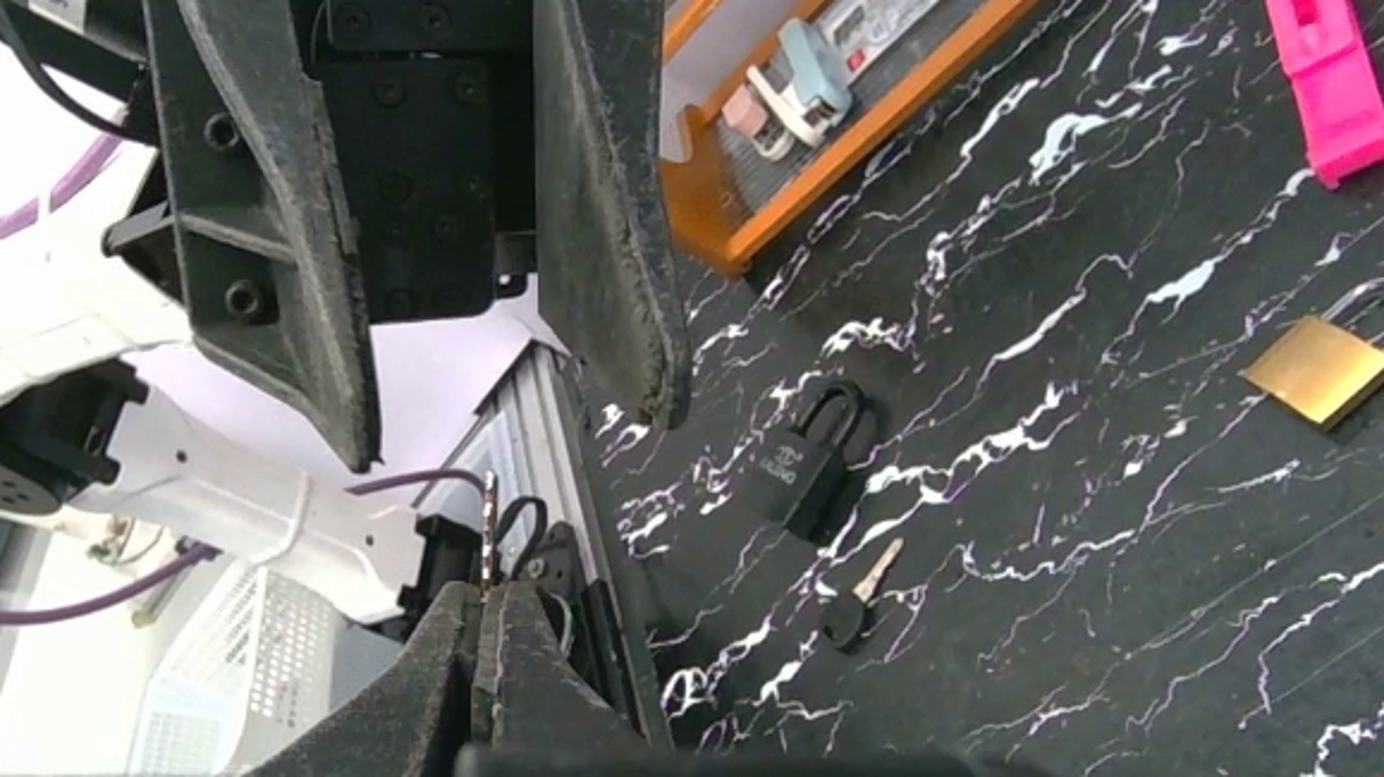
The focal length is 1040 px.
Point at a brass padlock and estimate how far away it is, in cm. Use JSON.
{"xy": [1323, 366], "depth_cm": 36.9}
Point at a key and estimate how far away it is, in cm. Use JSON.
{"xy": [852, 610], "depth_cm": 51.7}
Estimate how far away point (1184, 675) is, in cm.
37.9
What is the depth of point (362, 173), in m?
0.188
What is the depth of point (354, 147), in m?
0.186
